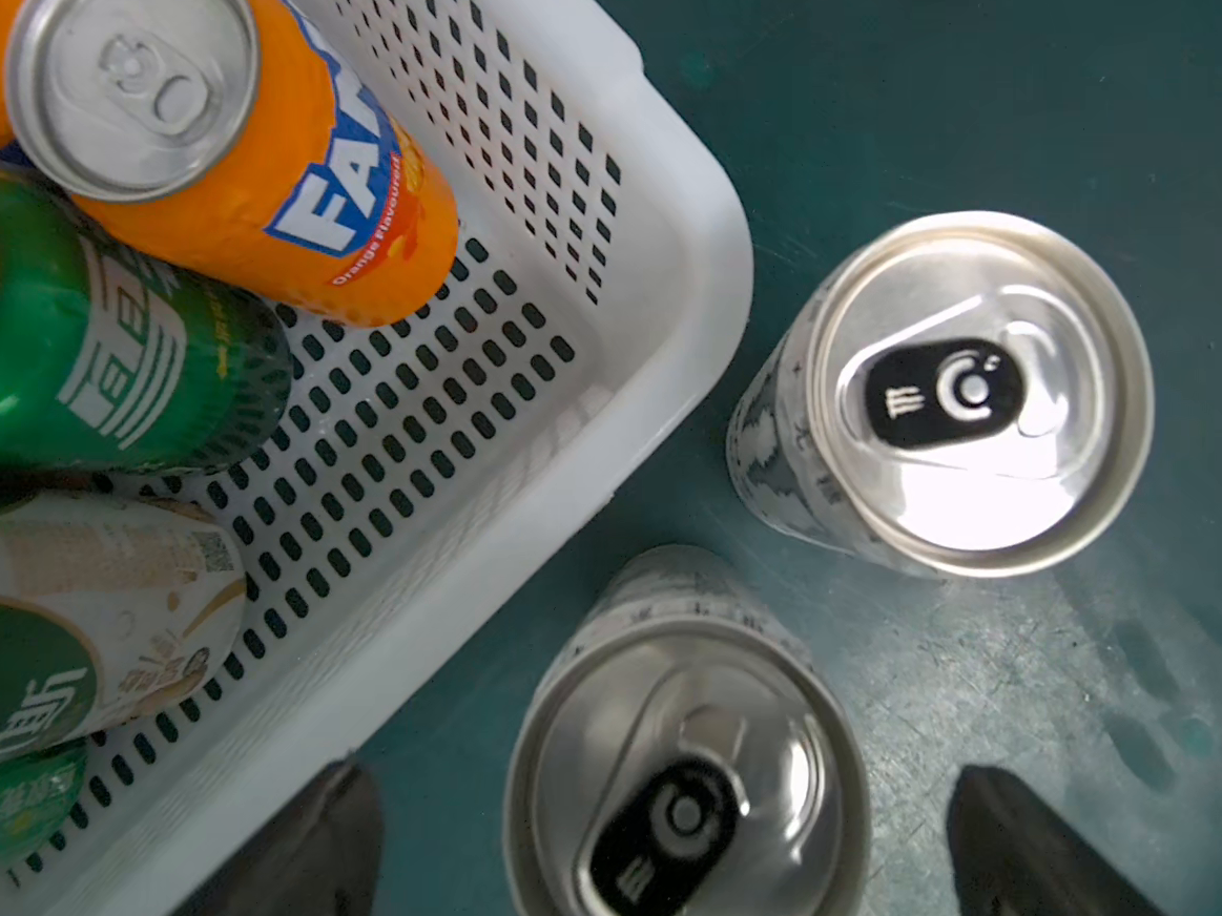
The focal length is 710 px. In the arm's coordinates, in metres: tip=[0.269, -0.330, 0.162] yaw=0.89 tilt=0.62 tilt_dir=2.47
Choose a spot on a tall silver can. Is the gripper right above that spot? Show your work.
Tall silver can: at (687, 818)
Going straight down, the gripper lands at: (667, 781)
Gap right in the image ≈ 0.003 m
Gap up in the image ≈ -0.004 m
Image right, in the arm's axes = (cos(yaw), sin(yaw)) = (cos(0.89), sin(0.89)) = (0.629, 0.777)
Image up, in the arm's axes = (-sin(yaw), cos(yaw)) = (-0.777, 0.629)
Move = gap right × image right + gap up × image up = 0.003 × (0.629, 0.777) + (-0.004) × (-0.777, 0.629) = (0.005, 0.000) m
Goal = tip + move = (0.269, -0.330) + (0.005, 0.000) = (0.274, -0.330) m
Length of the move = √(0.005² + 0.000²) = 0.005 m
Lined up (within 0.02 m)? 0.005 < 0.02, so yes
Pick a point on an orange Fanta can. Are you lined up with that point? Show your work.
Orange Fanta can: at (189, 105)
Going straight down, the gripper lands at: (667, 781)
Gap right in the image ≈ -0.097 m
Gap up in the image ≈ 0.115 m
Image right, in the arm's axes = (cos(yaw), sin(yaw)) = (cos(0.89), sin(0.89)) = (0.629, 0.777)
Image up, in the arm's axes = (-sin(yaw), cos(yaw)) = (-0.777, 0.629)
Move = gap right × image right + gap up × image up = -0.097 × (0.629, 0.777) + 0.115 × (-0.777, 0.629) = (-0.150, -0.003) m
Goal = tip + move = (0.269, -0.330) + (-0.150, -0.003) = (0.119, -0.333) m
Length of the move = √((-0.150)² + (-0.003)²) = 0.150 m
Lined up (within 0.02 m)? 0.150 ≥ 0.02, so no
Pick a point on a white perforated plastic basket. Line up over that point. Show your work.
White perforated plastic basket: at (470, 424)
Going straight down, the gripper lands at: (667, 781)
Gap right in the image ≈ -0.070 m
Gap up in the image ≈ 0.068 m
Image right, in the arm's axes = (cos(yaw), sin(yaw)) = (cos(0.89), sin(0.89)) = (0.629, 0.777)
Image up, in the arm's axes = (-sin(yaw), cos(yaw)) = (-0.777, 0.629)
Move = gap right × image right + gap up × image up = -0.070 × (0.629, 0.777) + 0.068 × (-0.777, 0.629) = (-0.097, -0.012) m
Goal = tip + move = (0.269, -0.330) + (-0.097, -0.012) = (0.172, -0.342) m
Length of the move = √((-0.097)² + (-0.012)²) = 0.098 m
Lined up already (within 0.02 m)? 0.098 ≥ 0.02, so no
